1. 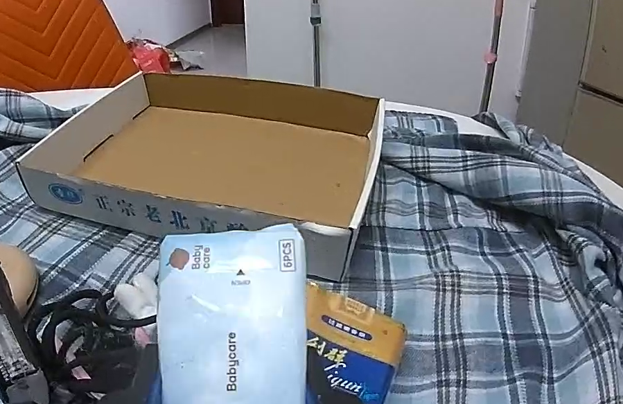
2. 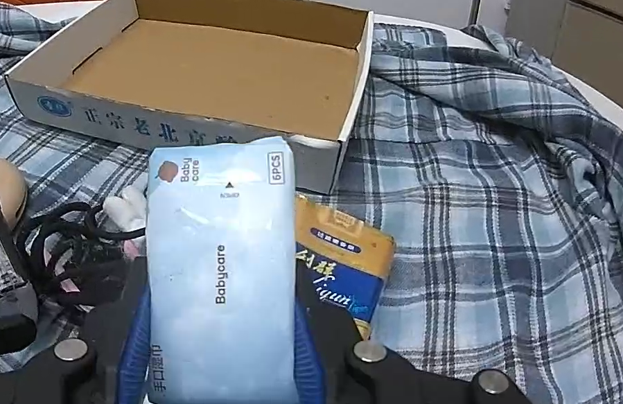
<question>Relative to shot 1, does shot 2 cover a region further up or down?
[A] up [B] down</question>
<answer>B</answer>
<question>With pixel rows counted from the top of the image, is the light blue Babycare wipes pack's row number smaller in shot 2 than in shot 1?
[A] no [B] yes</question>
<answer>B</answer>
